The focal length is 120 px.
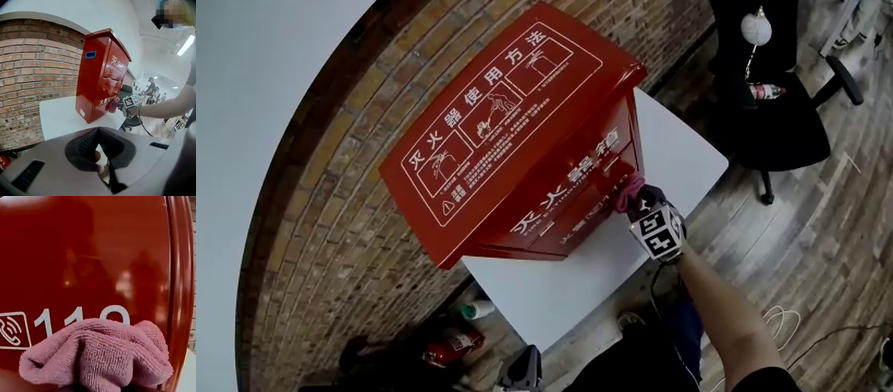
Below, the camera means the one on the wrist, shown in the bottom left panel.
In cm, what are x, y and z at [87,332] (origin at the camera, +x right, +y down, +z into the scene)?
(-0.7, 2.5, 7.8)

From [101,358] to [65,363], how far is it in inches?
1.01

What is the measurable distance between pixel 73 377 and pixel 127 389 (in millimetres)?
41

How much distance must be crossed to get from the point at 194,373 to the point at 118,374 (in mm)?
298

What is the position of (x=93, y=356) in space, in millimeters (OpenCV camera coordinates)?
(-3, 39, 71)

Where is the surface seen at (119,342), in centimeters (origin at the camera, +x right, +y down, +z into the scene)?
(1.3, 3.0, 7.3)

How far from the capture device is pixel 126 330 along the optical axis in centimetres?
8.0

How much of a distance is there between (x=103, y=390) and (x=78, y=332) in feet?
0.14

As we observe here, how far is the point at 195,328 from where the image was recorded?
1.595 feet

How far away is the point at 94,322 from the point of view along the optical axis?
0.275 feet

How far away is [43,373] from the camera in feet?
0.24

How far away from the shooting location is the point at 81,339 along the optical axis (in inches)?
3.01

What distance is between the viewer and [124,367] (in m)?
0.07

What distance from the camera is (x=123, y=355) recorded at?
6.9cm

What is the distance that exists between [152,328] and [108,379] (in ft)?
0.17

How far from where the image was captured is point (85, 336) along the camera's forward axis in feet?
0.25

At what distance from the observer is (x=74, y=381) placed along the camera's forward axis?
75mm
